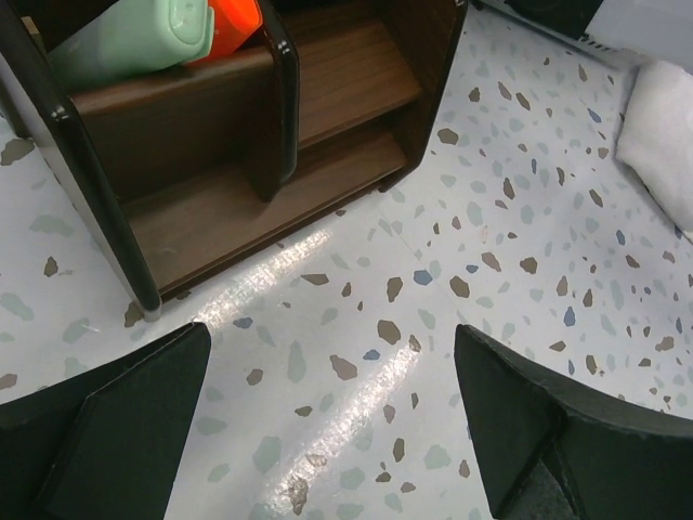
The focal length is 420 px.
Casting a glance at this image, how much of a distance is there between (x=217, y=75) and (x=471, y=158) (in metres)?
0.262

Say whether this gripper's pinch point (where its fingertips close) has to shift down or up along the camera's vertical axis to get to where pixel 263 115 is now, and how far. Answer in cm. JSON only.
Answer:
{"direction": "up", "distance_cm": 8.7}

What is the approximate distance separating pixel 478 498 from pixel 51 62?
0.323 m

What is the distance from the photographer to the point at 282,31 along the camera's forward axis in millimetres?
150

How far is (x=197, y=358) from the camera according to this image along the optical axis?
13.7 cm

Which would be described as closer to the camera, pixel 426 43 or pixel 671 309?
pixel 426 43

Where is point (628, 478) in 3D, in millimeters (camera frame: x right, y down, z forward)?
(37, 29, 56)

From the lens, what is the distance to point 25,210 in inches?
8.62

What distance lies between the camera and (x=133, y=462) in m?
0.096

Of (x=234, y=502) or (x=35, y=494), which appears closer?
(x=35, y=494)

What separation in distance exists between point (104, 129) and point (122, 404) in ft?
0.291

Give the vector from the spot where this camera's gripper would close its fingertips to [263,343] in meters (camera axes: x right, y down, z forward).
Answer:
(-0.045, 0.023, 0.101)

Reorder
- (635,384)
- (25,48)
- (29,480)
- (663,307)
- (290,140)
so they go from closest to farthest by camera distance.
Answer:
(29,480) → (25,48) → (290,140) → (635,384) → (663,307)

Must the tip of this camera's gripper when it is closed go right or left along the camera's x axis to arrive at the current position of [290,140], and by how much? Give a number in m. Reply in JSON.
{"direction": "left", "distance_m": 0.019}

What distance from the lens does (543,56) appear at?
1.448 ft

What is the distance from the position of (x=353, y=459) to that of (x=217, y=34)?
229 mm

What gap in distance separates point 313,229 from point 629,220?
340mm

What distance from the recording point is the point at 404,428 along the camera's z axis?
270 millimetres

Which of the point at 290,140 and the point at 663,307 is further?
the point at 663,307

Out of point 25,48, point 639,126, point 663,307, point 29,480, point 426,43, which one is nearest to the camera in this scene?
point 29,480

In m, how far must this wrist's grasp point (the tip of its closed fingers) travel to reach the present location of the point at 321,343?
0.119

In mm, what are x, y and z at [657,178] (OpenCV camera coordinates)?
(312, -87, 428)

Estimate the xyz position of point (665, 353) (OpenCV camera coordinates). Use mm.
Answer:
(293, 85, 392)

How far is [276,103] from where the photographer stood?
0.549 feet

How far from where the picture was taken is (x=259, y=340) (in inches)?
9.81

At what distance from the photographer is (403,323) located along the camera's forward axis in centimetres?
29.0

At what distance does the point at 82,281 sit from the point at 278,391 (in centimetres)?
12.2
